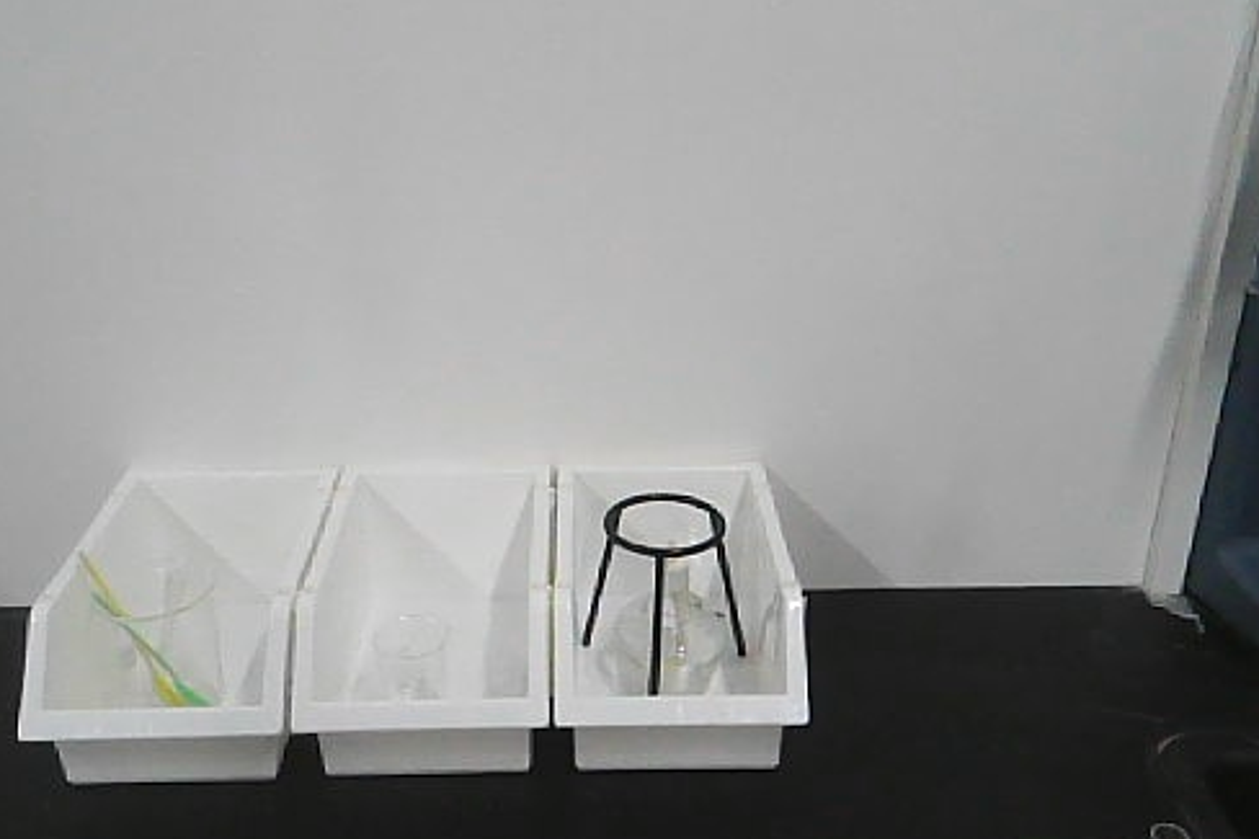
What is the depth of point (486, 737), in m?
0.780
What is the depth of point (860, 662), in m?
0.911
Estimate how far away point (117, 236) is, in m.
0.875
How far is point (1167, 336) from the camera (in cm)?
93.0
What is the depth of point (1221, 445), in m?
0.934
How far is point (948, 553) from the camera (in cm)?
98.6
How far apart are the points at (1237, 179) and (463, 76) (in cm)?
52.8
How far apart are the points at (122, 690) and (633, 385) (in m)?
0.410
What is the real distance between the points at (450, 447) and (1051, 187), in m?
0.466
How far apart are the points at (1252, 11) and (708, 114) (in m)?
0.357
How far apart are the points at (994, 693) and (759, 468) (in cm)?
22.9
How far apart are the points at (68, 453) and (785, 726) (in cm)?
56.1
